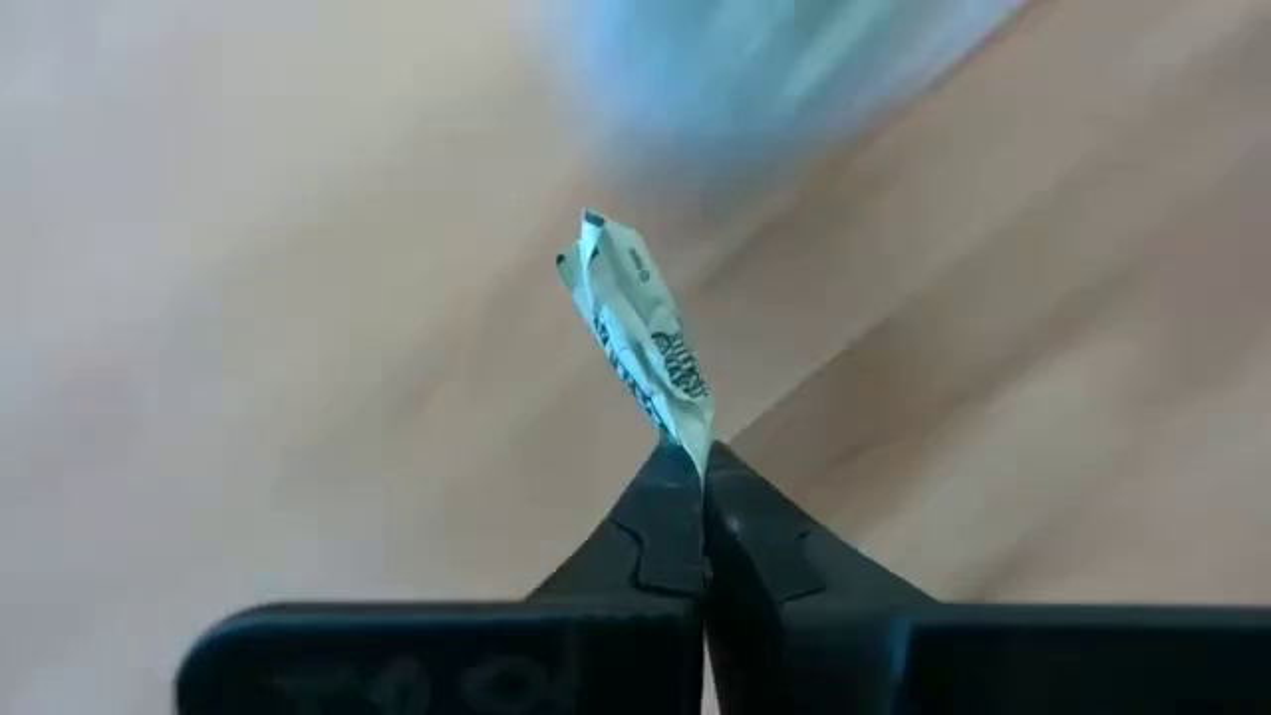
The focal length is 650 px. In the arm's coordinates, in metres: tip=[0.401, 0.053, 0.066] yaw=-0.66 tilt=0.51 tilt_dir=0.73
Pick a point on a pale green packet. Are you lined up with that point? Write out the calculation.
Pale green packet: pixel (642, 310)
Going straight down, the gripper lands at: (659, 472)
Gap right in the picture: about -0.010 m
Gap up in the picture: about 0.026 m
Picture right, in the arm's axes = (cos(yaw), sin(yaw)) = (cos(-0.66), sin(-0.66)) = (0.790, -0.613)
Picture up, in the arm's axes = (-sin(yaw), cos(yaw)) = (0.613, 0.790)
Move = gap right * picture right + gap up * picture up = -0.010 * (0.790, -0.613) + 0.026 * (0.613, 0.790) = (0.008, 0.027) m
Target = tip + move = (0.401, 0.053) + (0.008, 0.027) = (0.409, 0.080) m
Length of the move = sqrt(0.008^2 + 0.027^2) = 0.028 m
Lined up (within 0.02 m)? 0.028 >= 0.02, so no
